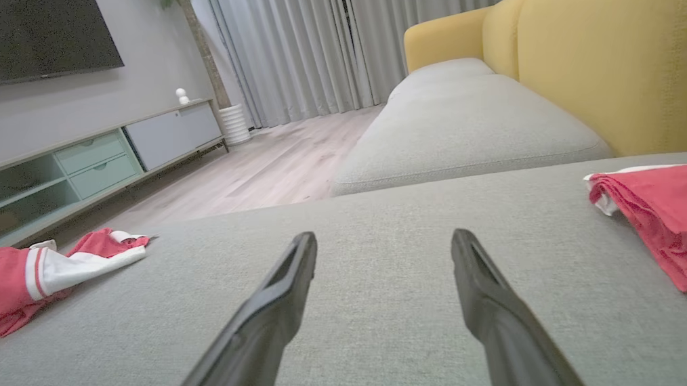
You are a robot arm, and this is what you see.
Between point <18, 273> and point <425, 162>, the lens is nearest to point <18, 273>.
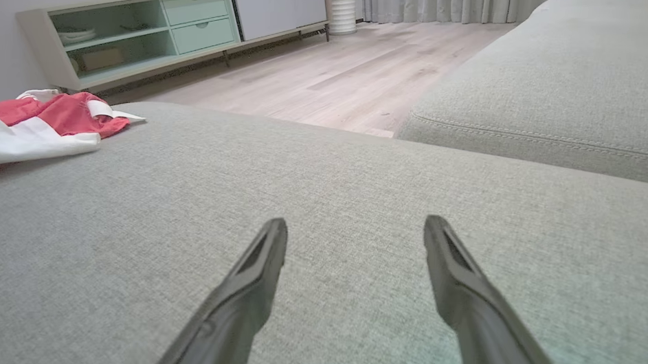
Between point <571, 347> and point <225, 99>, the lens is nearest to point <571, 347>.
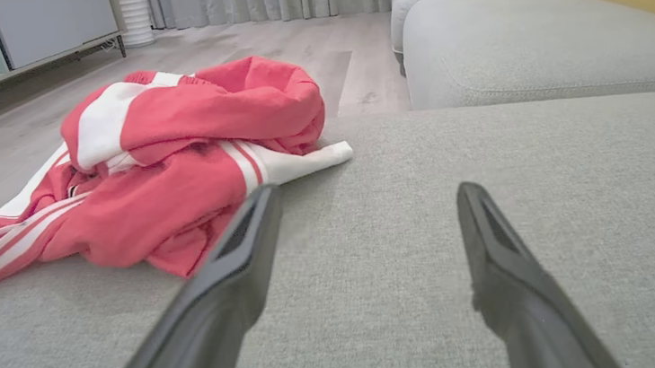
Between point <175, 168> and point <530, 117>, the lens is nearest to point <175, 168>.
